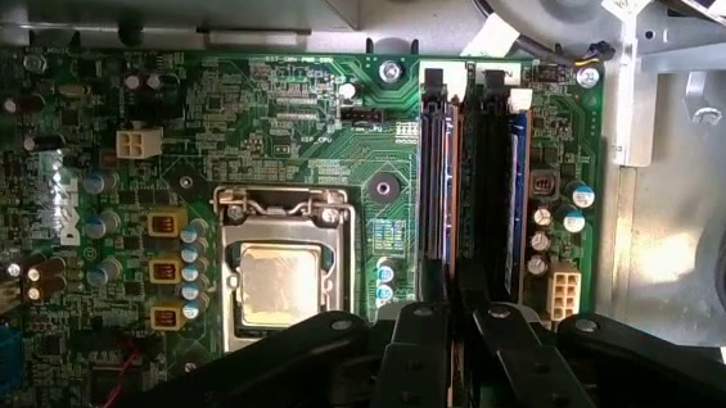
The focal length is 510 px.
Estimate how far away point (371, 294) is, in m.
0.195
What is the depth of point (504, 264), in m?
0.170
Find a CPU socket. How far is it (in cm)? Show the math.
Location: (287, 238)
Opposite edges: (220, 269), (351, 261)
Apparent size = sqrt((351 - 220)^2 + (269 - 261)^2) = 131 px
Physical size: about 4.9 cm
Distance from the camera = focal length * physical size / apparent size = 510 * 4.9 / 131 = 19.1 cm
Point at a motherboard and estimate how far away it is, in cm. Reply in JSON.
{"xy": [201, 199], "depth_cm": 19.2}
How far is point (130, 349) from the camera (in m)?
0.199
